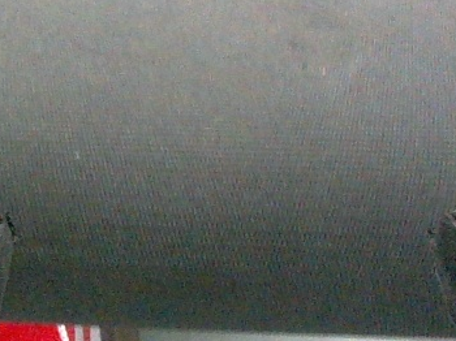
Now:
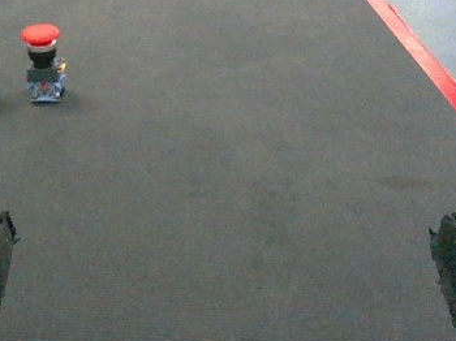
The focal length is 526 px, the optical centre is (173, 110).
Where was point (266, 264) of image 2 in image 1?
[310, 43]
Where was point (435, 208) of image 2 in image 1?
out of view
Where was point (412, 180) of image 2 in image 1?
out of view
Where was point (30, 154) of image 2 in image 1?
out of view
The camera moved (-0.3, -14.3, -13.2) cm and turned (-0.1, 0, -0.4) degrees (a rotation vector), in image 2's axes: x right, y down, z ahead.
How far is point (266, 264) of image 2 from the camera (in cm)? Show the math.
Match in image 1: (310, 43)
Lens distortion: small
Without the rotation = (310, 43) rotated by (0.1, 0, 0.4) degrees = (310, 43)
Shift in y = 43 − 264 = -221 px
Pixels from centre = 43 − 110 = -67 px
Depth = (focal length × move down − pixels from centre × move ahead) / shift = (526 × (-14.3) − (-67) × (-13.2)) / (-221) = (-7521.8 − 884.4) / (-221) = -8406.2 / (-221) = 38.0 cm
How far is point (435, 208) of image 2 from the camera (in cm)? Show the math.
Match in image 1: out of view, so can't triangulate
Depth by eye ≈ 43.0 cm
